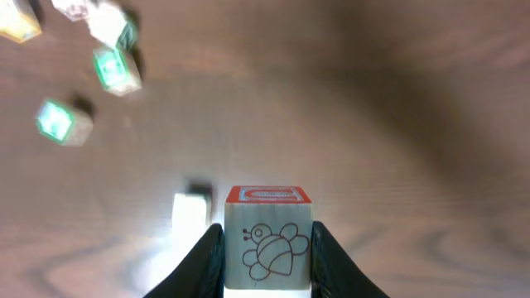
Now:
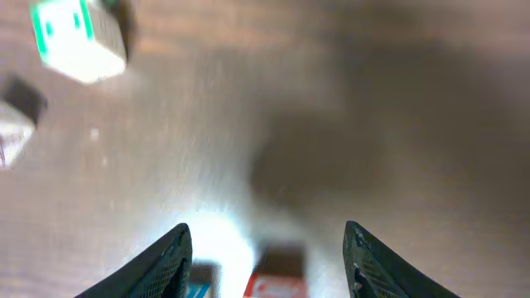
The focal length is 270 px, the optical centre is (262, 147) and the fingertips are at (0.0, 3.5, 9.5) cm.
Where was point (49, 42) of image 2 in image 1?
[106, 78]
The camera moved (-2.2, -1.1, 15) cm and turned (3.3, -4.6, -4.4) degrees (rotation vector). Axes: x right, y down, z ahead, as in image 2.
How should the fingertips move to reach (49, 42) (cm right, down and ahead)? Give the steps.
Match in image 1: (106, 78)
Lens distortion: small
Without the rotation = (106, 78) rotated by (-3.3, 4.6, 4.4) degrees = (140, 86)
Disparity in x = 140 - 49 = 91 px
Pixels from centre = 140 - 262 = -122 px
Depth = (focal length × move right - pixels from centre × move ahead) / disparity = (270 × (-2.2) - (-122) × 15) / 91 = (-594 - (-1830)) / 91 = 1236 / 91 = 13.6 cm
Right of the camera ≈ -10.9 cm
Down from the camera ≈ -5.4 cm
From the fingertips = (right, down, depth) - fingertips = (-10.9, -5.4, 13.6) - (0.0, 3.5, 9.5) = (-10.9, -8.9, 4.1) cm
Would closing now pinch that exact spot? no
